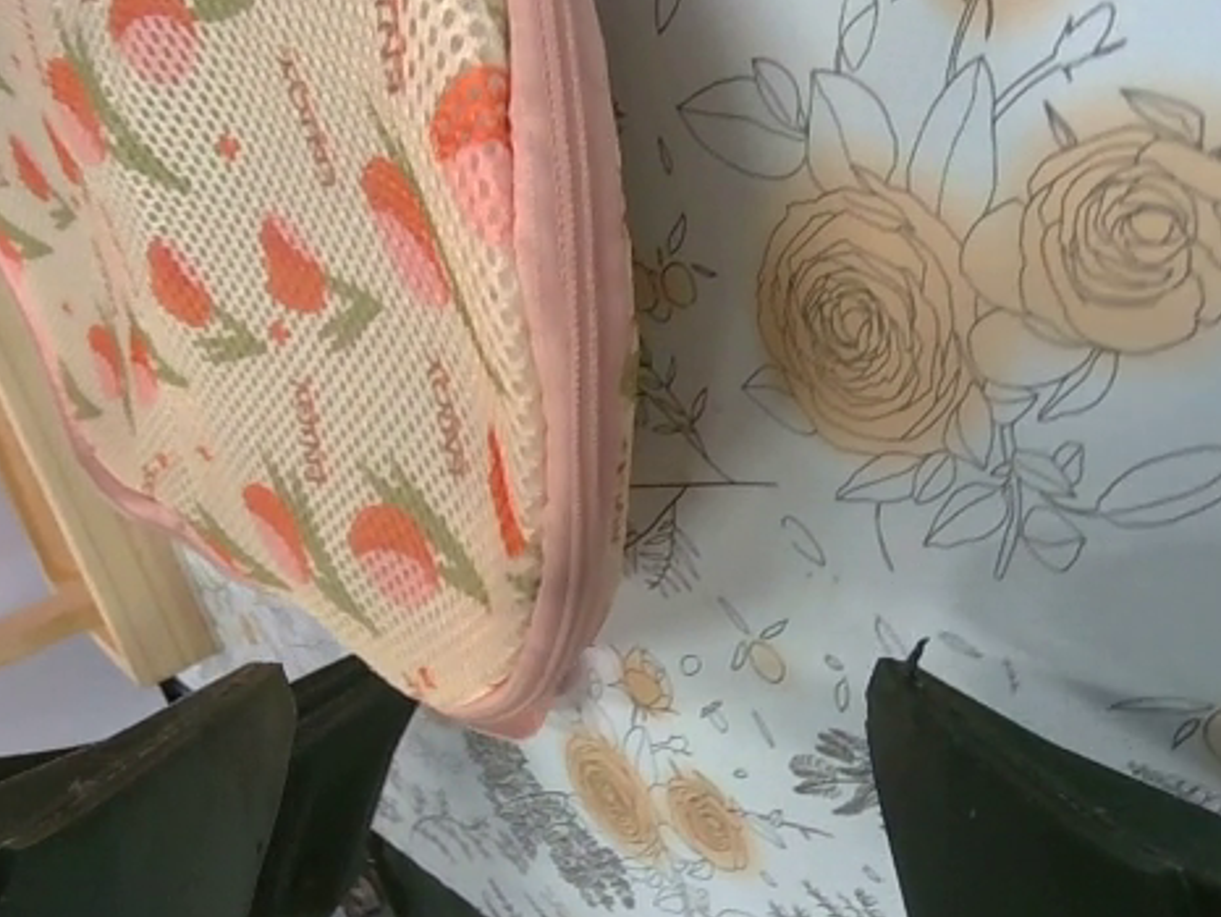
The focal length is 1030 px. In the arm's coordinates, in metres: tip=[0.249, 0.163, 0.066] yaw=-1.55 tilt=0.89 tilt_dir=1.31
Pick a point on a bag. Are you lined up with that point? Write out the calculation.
Bag: pixel (281, 166)
Where the gripper would land if it went straight down: (826, 538)
Offset right in the picture ≈ -0.090 m
Offset up in the picture ≈ 0.051 m
Picture right, in the arm's axes = (cos(yaw), sin(yaw)) = (cos(-1.55), sin(-1.55)) = (0.021, -1.000)
Picture up, in the arm's axes = (-sin(yaw), cos(yaw)) = (1.000, 0.021)
Move = offset right × picture right + offset up × picture up = -0.090 × (0.021, -1.000) + 0.051 × (1.000, 0.021) = (0.049, 0.091) m
New position = tip + move = (0.249, 0.163) + (0.049, 0.091) = (0.298, 0.254) m
Distance to move = √(0.049² + 0.091²) = 0.103 m
Lined up (within 0.02 m)? 0.103 ≥ 0.02, so no
